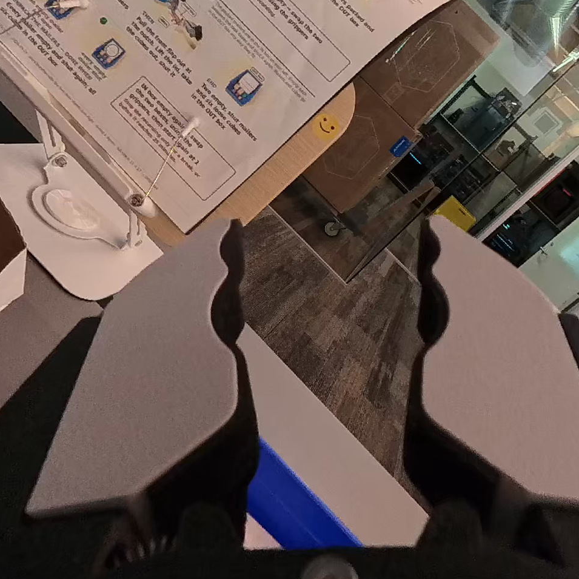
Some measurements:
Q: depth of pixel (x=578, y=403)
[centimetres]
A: Pixel (x=578, y=403) sits about 7.2 centimetres away.
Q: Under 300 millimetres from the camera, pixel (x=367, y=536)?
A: no
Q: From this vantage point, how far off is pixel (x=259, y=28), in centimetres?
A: Roughly 44.0 centimetres from the viewpoint.
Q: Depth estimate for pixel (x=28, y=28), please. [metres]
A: 0.457 metres from the camera.
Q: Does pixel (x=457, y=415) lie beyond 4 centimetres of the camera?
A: yes
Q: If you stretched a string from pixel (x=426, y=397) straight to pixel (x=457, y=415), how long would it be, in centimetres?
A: Looks like 0.5 centimetres.
